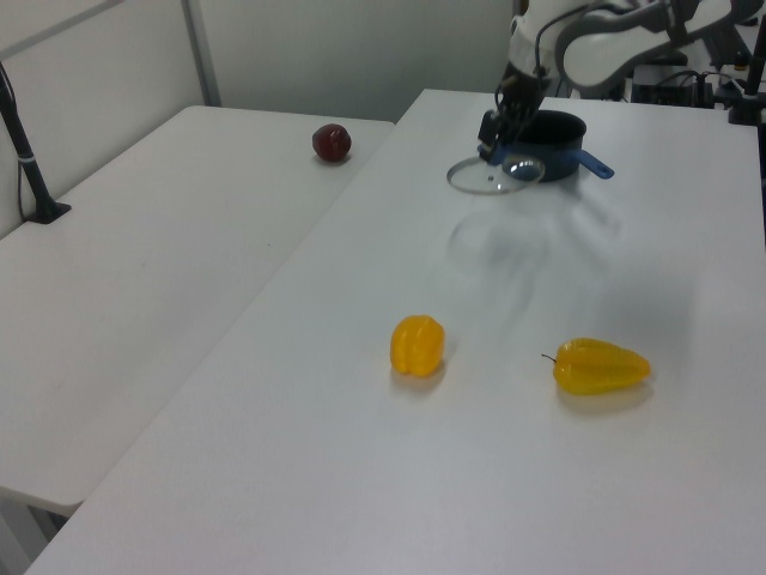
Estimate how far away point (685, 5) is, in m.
0.886
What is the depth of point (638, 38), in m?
0.926
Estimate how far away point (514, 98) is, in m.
1.149
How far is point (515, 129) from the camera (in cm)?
125.4
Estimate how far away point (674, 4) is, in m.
0.891
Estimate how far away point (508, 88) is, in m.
1.147
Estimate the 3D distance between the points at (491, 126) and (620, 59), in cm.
26.2
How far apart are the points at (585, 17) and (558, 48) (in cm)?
6.1
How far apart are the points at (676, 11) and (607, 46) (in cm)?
8.9
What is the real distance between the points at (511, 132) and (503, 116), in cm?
7.9
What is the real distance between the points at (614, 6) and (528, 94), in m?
0.198
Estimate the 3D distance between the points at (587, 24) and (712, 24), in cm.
15.0
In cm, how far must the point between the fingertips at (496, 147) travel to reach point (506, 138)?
2.9
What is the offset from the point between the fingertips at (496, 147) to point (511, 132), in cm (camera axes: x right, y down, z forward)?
2.6, -2.6, -0.3
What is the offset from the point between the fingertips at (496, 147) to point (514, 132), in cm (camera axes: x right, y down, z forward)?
3.0, -2.6, -0.7
